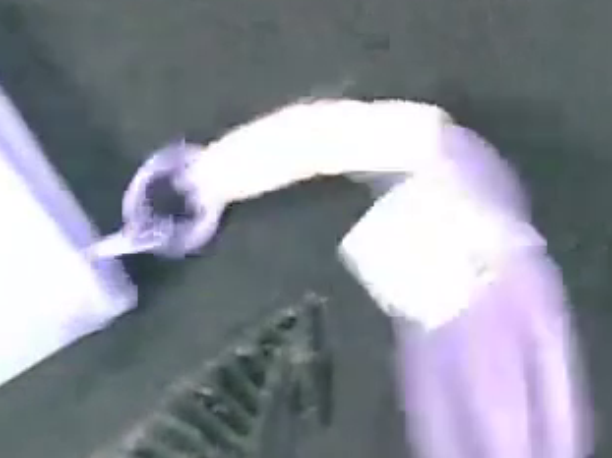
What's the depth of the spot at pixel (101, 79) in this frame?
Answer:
20.7cm
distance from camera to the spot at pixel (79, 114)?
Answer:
20.7cm
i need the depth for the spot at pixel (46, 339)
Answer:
21.2cm
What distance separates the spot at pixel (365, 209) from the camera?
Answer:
21.1cm
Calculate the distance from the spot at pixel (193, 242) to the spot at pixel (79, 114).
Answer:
3.8cm
